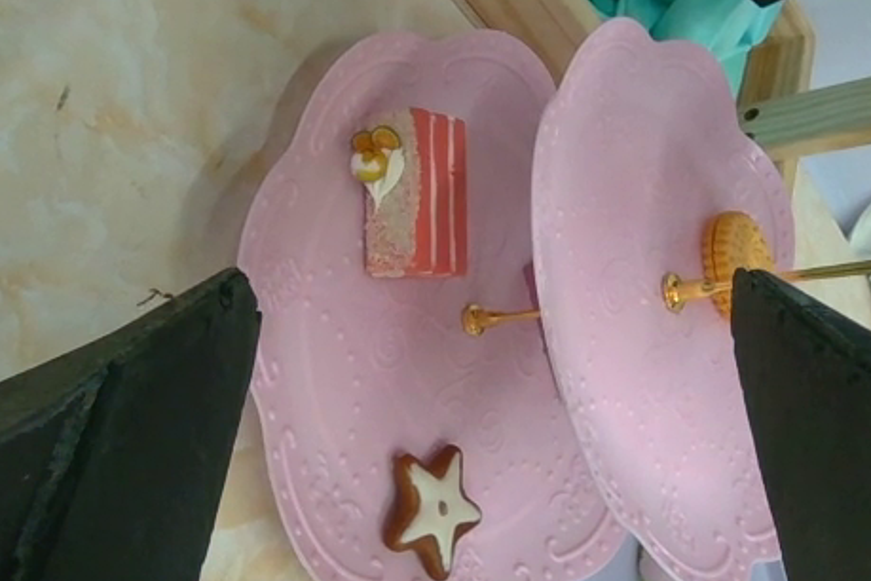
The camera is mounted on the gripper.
Q: Looking at this image, is the star to the left of the gripper? Write 1 for yes and 0 for no.
A: 1
Q: Across the image, toward the orange round, which way does the pink cake slice need to go? Left or right?
A: Right
Q: The pink cake slice won't move. To reach it, does the star go up or down in the image?
A: Up
